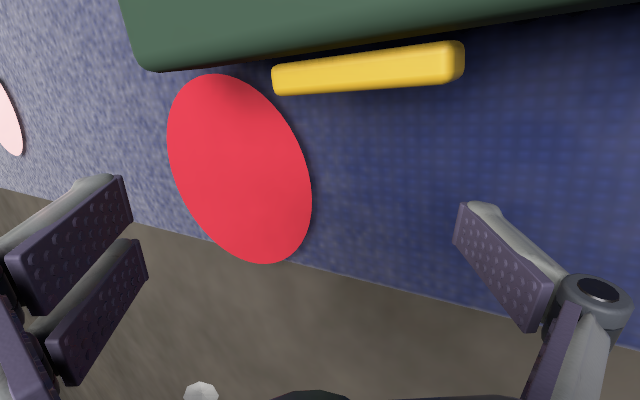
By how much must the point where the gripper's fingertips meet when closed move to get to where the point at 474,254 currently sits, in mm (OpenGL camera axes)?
(62, -10, 10)

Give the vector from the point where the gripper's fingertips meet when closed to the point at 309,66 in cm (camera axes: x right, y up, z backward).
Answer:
(0.3, 6.5, -1.1)

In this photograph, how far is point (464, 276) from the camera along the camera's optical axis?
209 mm

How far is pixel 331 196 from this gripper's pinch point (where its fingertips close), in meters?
0.111

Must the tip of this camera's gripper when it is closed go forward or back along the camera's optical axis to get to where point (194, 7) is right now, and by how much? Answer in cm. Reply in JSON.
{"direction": "forward", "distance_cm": 1.9}

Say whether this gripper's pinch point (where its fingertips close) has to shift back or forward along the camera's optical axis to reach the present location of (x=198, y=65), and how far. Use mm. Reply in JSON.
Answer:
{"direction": "forward", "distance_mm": 42}

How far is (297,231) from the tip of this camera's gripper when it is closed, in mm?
135

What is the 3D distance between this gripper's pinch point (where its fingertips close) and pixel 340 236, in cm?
12.2

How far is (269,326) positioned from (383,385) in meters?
0.129

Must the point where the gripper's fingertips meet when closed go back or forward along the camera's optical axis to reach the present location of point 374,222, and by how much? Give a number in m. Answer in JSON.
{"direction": "forward", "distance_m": 0.098}

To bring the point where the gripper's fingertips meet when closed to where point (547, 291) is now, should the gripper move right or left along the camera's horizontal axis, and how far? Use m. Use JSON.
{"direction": "right", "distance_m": 0.067}

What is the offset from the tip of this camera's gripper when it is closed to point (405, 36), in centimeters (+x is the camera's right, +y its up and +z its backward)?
(4.2, 7.5, -0.7)

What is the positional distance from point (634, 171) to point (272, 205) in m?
0.211

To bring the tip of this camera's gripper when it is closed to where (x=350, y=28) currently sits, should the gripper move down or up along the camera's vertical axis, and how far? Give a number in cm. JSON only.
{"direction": "up", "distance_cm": 6.9}

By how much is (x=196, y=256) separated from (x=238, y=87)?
224mm

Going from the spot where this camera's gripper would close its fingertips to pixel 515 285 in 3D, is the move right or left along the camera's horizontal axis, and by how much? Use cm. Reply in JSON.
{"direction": "right", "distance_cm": 6.4}

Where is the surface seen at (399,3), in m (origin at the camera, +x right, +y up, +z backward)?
(0.024, 0.061, -0.107)

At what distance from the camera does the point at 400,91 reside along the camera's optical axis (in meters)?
0.189

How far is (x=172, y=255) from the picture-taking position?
1.397 ft

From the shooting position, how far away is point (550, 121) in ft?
0.516
